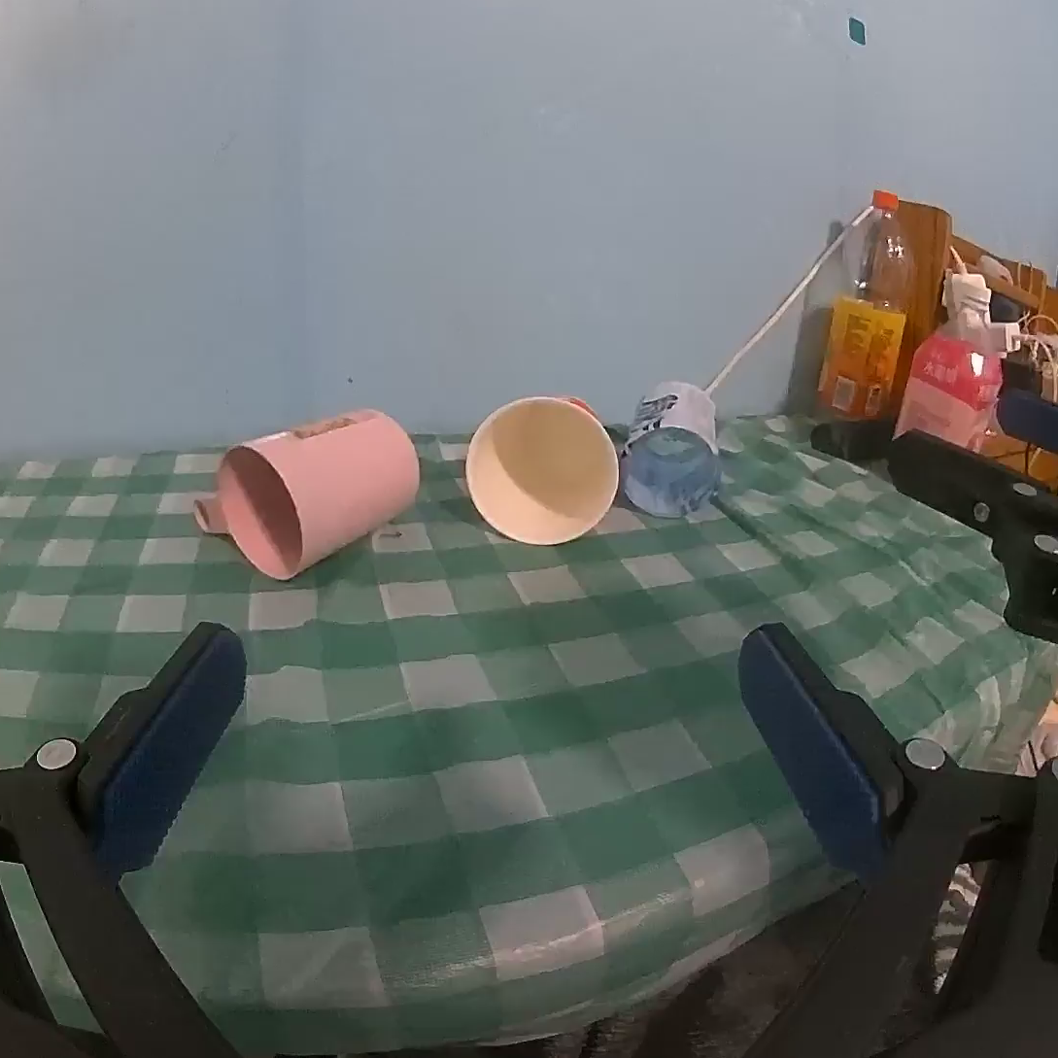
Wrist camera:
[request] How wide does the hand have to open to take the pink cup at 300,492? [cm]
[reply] approx. 6.5 cm
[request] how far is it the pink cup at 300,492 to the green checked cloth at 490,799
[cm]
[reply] approx. 15.9 cm
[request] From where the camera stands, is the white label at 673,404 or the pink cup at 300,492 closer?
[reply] the pink cup
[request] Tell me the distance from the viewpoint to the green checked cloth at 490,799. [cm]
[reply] approx. 18.5 cm
